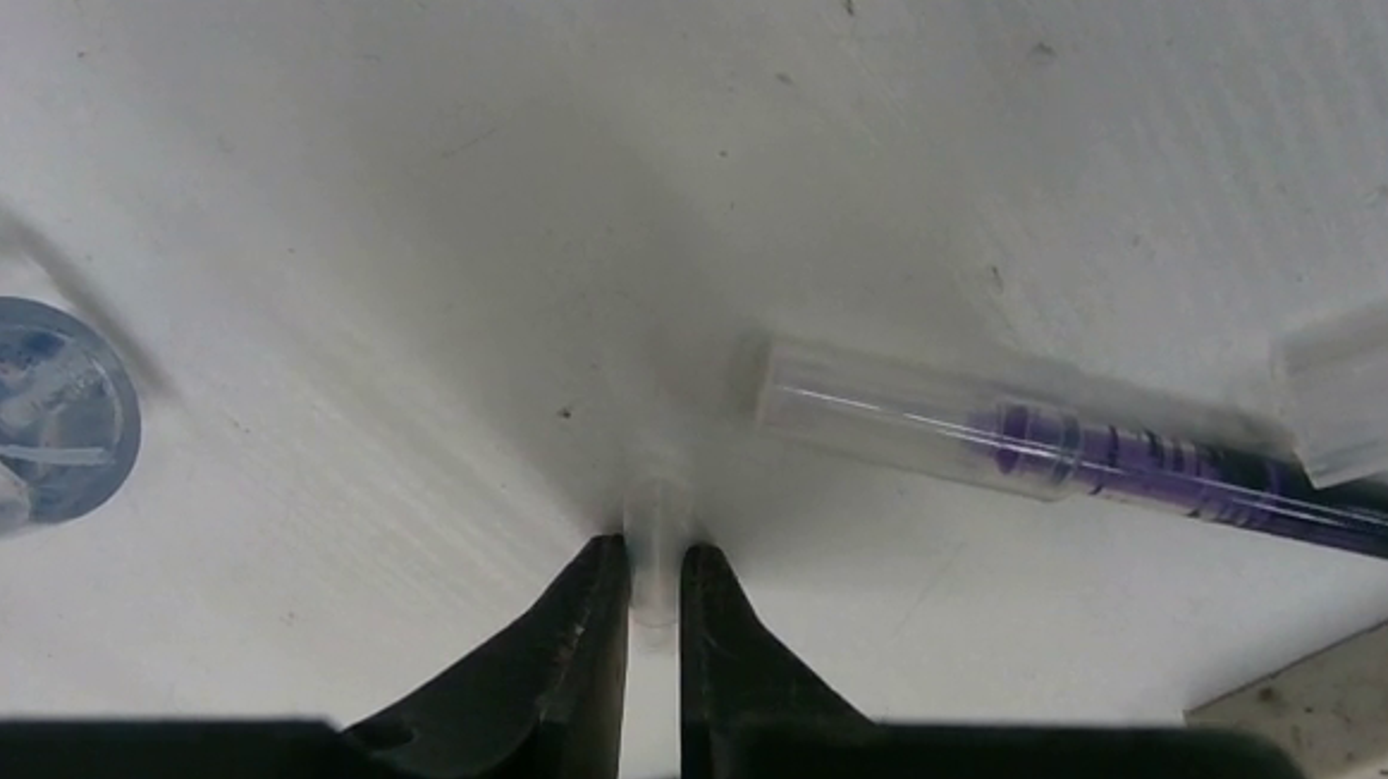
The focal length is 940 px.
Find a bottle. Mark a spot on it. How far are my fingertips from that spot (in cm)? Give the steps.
Where the fingertips would meet: at (654, 562), depth ~ 14.9 cm
Bottle: at (37, 405), depth ~ 12.5 cm
Forward = object depth - fingertip depth = 12.5 - 14.9 = -2.4 cm
Right of the fingertips ~ -8.3 cm
Down from the fingertips ~ -2.4 cm
Distance = sqrt(forward**2 + right**2 + down**2) = sqrt((-2.4)**2 + (-8.3)**2 + (-2.4)**2) = 9.0 cm
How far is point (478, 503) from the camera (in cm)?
14.7
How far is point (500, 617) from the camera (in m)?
0.165
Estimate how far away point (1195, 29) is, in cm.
8.9
